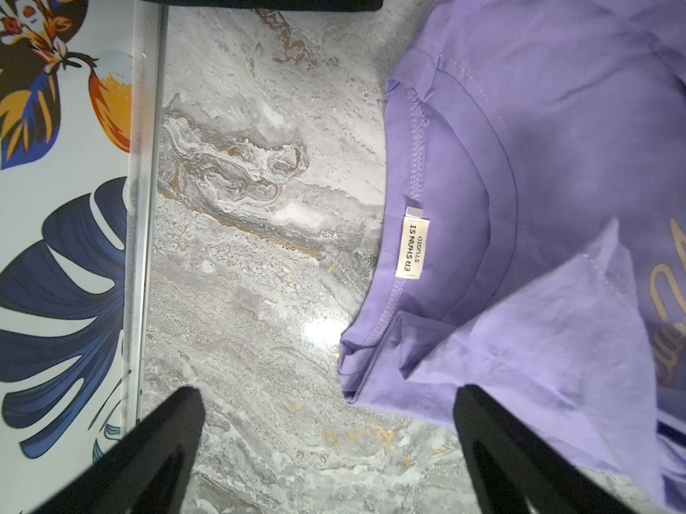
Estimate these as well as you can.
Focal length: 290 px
**Question:** Estimate how far point x=336, y=31 lies from point x=81, y=124 in the physical scene. [inches] Number only.
**Answer:** 7.5

**Question:** How far apart are point x=339, y=313 and point x=414, y=474 in real space, point to point? [inches] Number only.
**Answer:** 5.8

**Question:** Distance of point x=339, y=313 from the lens? [inches] Number only.
**Answer:** 8.6

**Question:** Need depth of point x=601, y=315 from the camera. [inches] Number only.
**Answer:** 6.2

**Question:** Distance from point x=601, y=315 to point x=58, y=424? [inches] Number only.
**Answer:** 15.9

**Question:** Camera-wise, point x=336, y=31 or point x=81, y=124, which is closer?
**Answer:** point x=336, y=31

